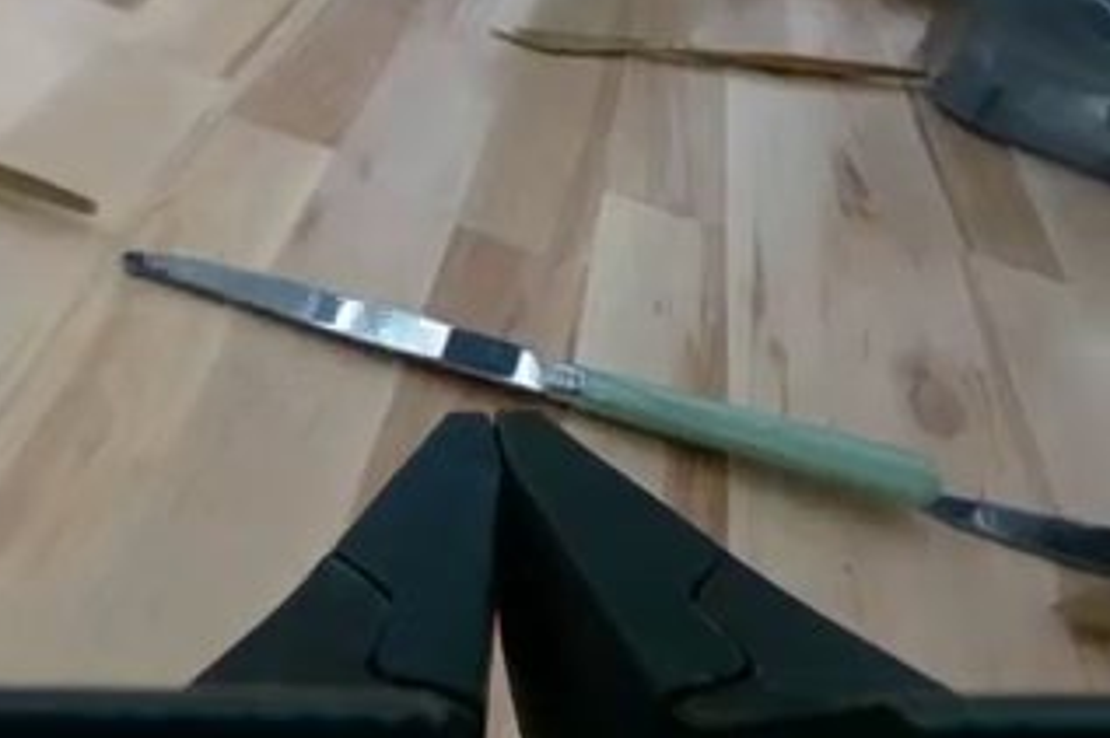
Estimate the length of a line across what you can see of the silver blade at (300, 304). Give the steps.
True size ≈ 11.6 cm
Edge pixels: (128, 256), (546, 373)
Apparent size = sqrt((546 - 128)^2 + (373 - 256)^2) = 434 px
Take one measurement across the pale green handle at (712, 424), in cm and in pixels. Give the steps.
True size ≈ 10.3 cm
Edge pixels: (552, 383), (938, 483)
Apparent size = sqrt((938 - 552)^2 + (483 - 383)^2) = 399 px
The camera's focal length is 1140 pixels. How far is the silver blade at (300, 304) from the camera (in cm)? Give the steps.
Distance = focal length * true size / apparent size = 1140 * 11.6 / 434 = 30.5 cm
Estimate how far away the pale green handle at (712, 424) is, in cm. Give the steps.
Distance = focal length * true size / apparent size = 1140 * 10.3 / 399 = 29.4 cm
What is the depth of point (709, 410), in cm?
29.7
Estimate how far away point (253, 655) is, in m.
0.062
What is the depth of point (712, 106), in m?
0.465
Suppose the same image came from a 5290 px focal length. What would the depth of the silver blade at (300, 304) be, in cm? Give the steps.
Distance = focal length * true size / apparent size = 5290 * 11.6 / 434 = 141.4 cm
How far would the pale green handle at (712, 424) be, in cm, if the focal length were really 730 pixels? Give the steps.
Distance = focal length * true size / apparent size = 730 * 10.3 / 399 = 18.8 cm
